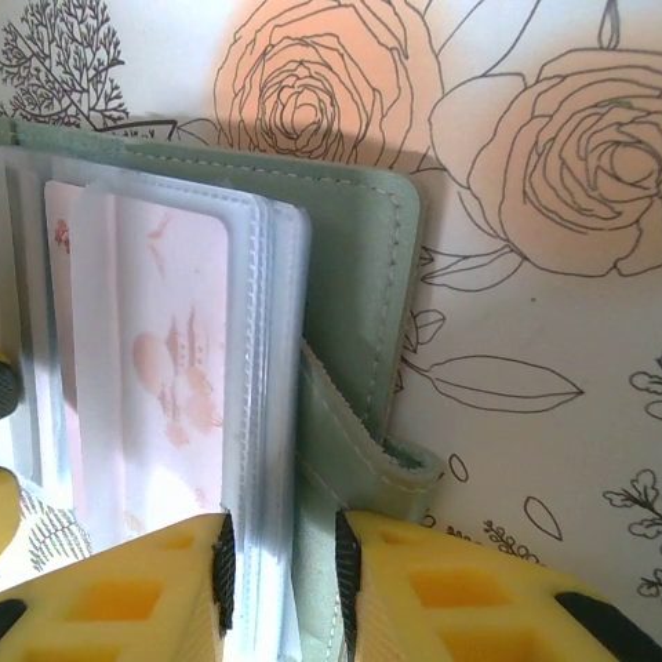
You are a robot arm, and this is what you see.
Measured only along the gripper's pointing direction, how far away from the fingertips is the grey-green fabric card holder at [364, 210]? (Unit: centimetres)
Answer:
0.9 cm
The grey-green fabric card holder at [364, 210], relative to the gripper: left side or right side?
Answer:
right
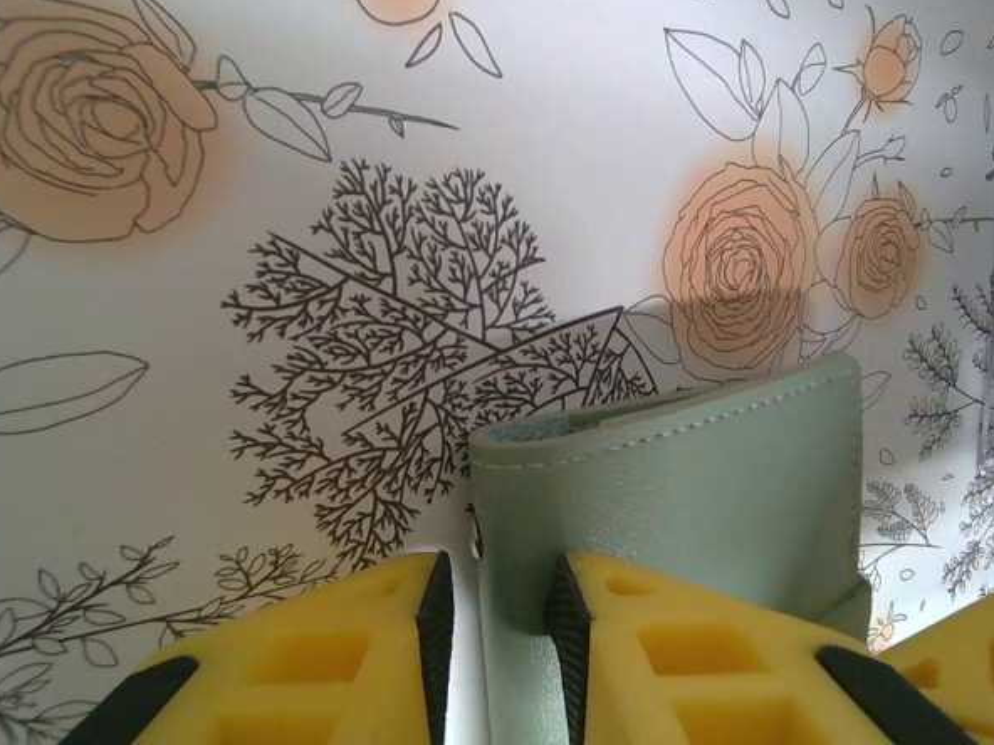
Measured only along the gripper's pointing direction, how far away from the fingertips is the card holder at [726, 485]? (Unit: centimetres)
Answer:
1.4 cm
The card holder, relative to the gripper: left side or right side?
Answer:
right
